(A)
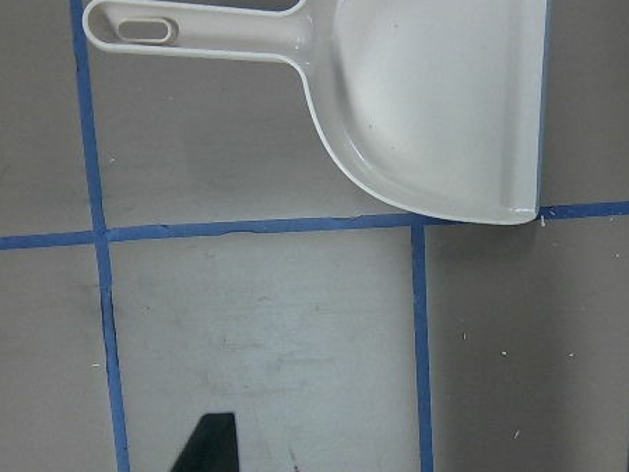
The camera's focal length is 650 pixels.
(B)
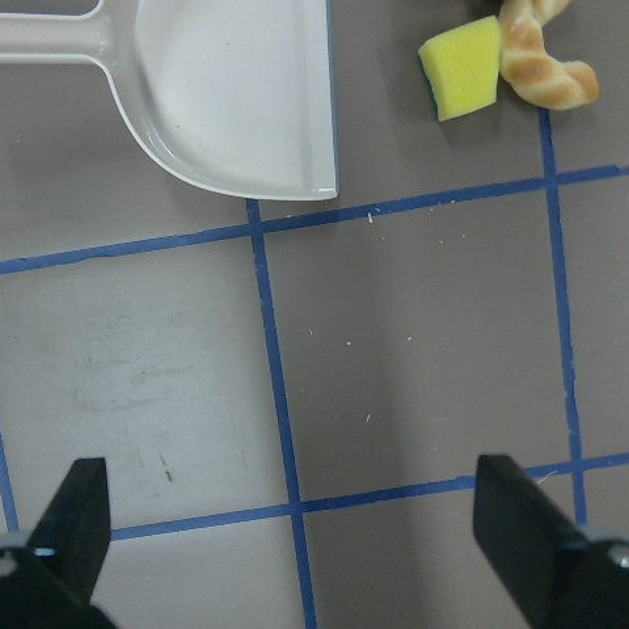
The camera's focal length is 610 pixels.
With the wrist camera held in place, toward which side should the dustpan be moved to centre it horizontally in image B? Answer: Right.
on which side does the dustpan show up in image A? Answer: Right.
